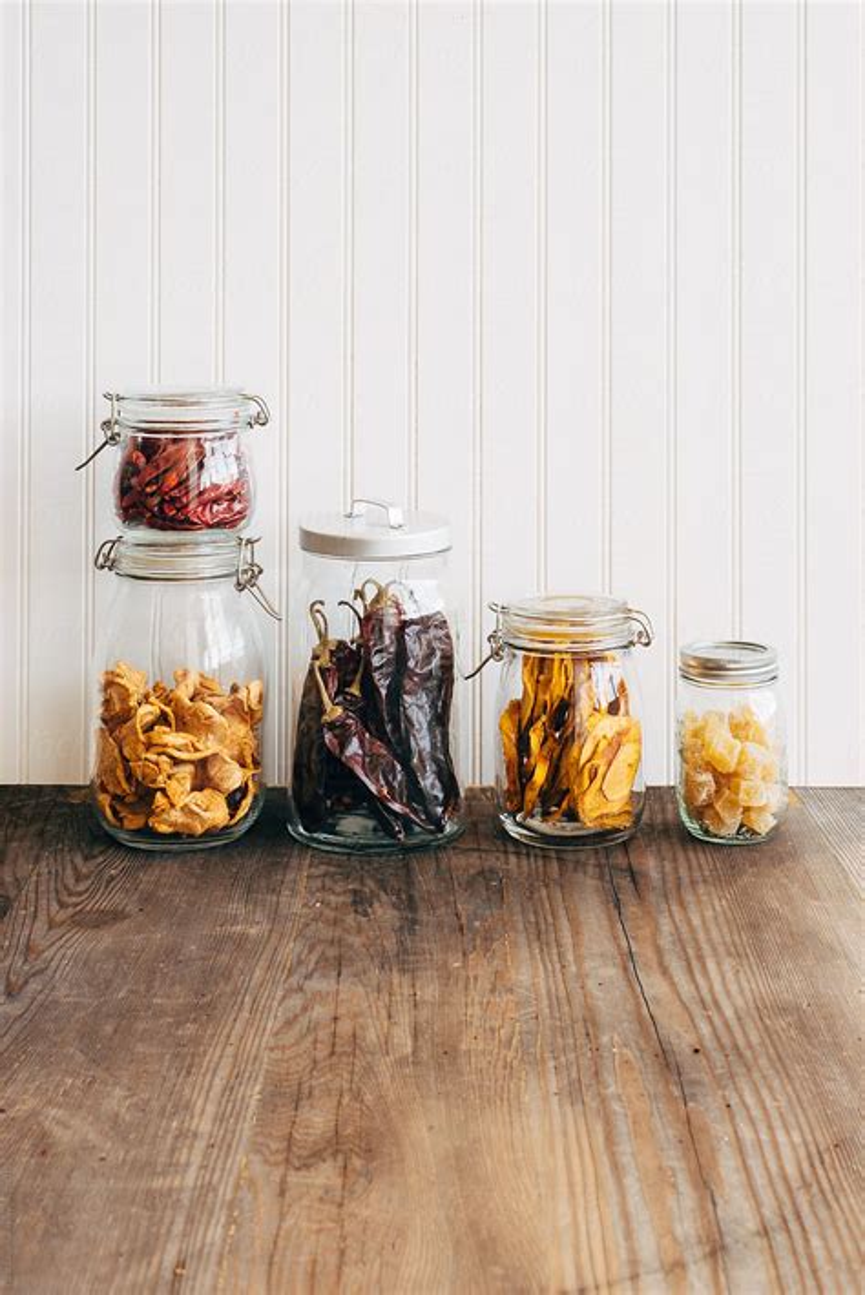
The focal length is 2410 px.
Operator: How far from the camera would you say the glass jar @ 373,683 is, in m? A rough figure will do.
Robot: 1.55
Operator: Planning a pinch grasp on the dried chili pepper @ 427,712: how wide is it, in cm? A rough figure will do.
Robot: 3
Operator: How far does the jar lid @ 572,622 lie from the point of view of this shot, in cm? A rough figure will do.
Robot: 156
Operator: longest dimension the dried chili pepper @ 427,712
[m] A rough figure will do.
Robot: 0.14
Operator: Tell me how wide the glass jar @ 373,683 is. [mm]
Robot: 102
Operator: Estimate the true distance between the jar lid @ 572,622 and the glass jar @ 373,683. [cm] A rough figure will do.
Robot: 13
